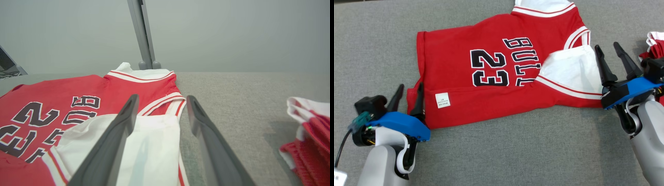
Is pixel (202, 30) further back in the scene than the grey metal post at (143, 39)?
No
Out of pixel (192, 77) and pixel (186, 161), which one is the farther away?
pixel (192, 77)
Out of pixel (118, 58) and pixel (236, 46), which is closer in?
pixel (236, 46)
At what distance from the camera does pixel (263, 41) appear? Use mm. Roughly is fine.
437
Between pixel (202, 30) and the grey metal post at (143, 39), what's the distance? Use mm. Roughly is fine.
244
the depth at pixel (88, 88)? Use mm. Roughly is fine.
245
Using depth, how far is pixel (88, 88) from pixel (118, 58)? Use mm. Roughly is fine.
419
